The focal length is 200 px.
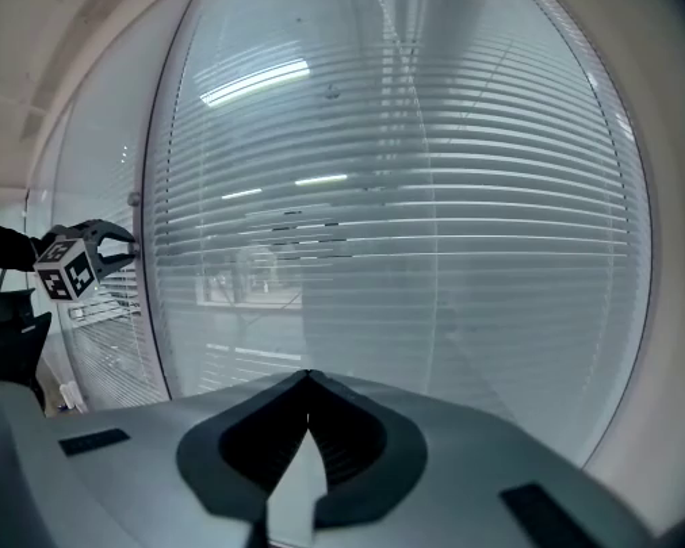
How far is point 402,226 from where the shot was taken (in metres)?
0.255

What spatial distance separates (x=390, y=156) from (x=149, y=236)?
464 mm

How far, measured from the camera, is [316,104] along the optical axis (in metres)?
0.247

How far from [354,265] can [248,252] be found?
0.157 metres

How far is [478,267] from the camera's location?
0.248m

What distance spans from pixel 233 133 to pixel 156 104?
0.300 m

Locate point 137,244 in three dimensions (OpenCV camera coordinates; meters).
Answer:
(-0.423, -0.061, 0.298)

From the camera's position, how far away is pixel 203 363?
31.6cm

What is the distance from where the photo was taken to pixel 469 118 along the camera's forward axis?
0.744ft

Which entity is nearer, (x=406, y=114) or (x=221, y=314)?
(x=406, y=114)

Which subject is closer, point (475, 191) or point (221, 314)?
point (475, 191)

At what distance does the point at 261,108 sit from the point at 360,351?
40.2 cm

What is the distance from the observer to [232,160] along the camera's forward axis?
0.269 metres

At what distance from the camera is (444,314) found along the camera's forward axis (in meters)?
0.260

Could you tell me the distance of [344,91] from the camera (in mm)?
241

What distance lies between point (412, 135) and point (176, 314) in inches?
19.50

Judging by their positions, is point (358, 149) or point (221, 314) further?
point (221, 314)

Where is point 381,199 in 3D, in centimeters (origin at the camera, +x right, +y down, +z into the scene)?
(5.1, -9.5, 25.4)

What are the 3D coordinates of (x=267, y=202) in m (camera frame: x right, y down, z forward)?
(-0.106, -0.104, 0.271)

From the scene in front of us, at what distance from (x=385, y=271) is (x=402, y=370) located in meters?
0.142

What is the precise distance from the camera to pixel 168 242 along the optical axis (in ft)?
0.983
